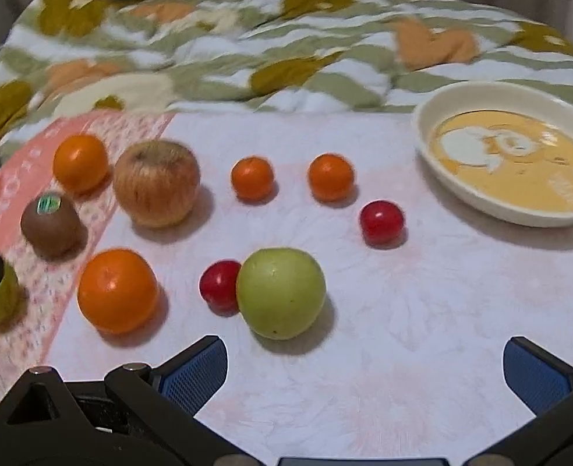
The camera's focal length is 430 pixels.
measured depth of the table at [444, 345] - 10 inches
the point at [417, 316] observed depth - 11 inches
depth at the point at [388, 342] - 10 inches
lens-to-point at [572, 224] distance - 11 inches
